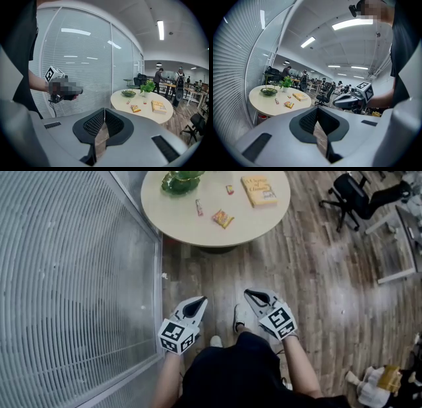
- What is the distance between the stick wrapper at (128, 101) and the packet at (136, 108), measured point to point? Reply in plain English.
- The vector from the stick wrapper at (128, 101) to the packet at (136, 108) has a length of 7.0 inches.
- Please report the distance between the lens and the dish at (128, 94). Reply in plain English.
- The camera sees the dish at (128, 94) at a depth of 31.9 inches.
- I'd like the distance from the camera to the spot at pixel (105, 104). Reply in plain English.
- The camera is separated from the spot at pixel (105, 104) by 39.1 inches.
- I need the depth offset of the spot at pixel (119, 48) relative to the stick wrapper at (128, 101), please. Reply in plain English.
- How much farther the spot at pixel (119, 48) is than the stick wrapper at (128, 101) from the camera: 15.1 inches.
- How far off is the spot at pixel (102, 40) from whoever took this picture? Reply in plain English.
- Relative to the camera, the spot at pixel (102, 40) sits at a depth of 27.8 inches.
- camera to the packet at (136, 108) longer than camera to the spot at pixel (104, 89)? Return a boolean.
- false
